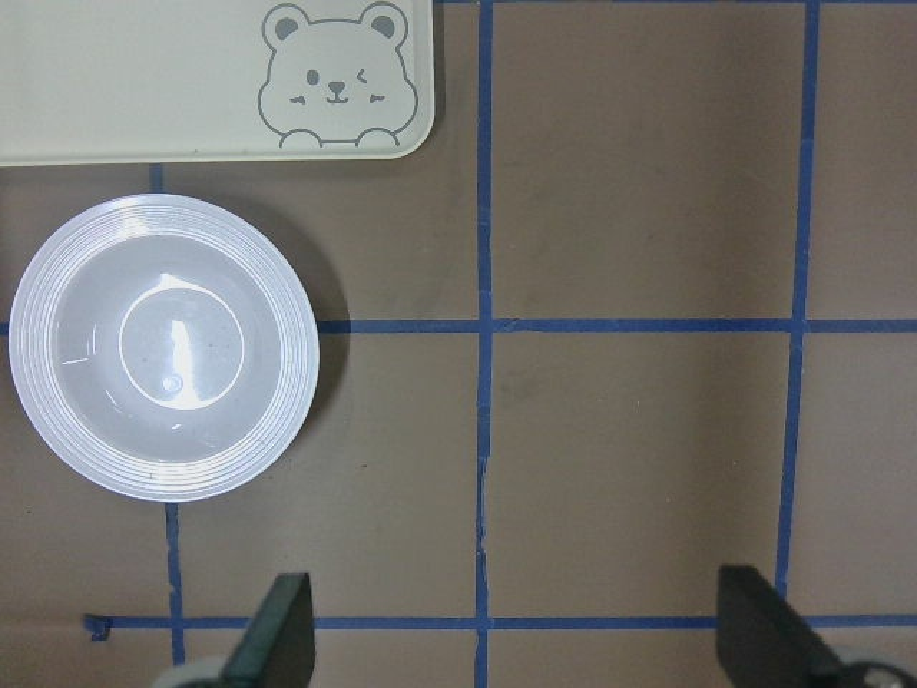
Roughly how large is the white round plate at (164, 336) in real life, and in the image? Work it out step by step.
Physical size ≈ 21.8 cm
Edge pixels: (52, 236), (274, 458)
Size in pixels = sqrt((274 - 52)^2 + (458 - 236)^2) = 314 px
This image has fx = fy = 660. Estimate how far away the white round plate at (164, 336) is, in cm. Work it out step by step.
Distance from the camera = focal length * physical size / size in pixels = 660 * 21.8 / 314 = 45.8 cm
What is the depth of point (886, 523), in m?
0.521
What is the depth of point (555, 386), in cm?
50.6
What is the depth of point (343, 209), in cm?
49.0
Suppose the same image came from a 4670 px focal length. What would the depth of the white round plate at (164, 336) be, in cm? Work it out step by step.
Distance from the camera = focal length * physical size / size in pixels = 4670 * 21.8 / 314 = 324.2 cm
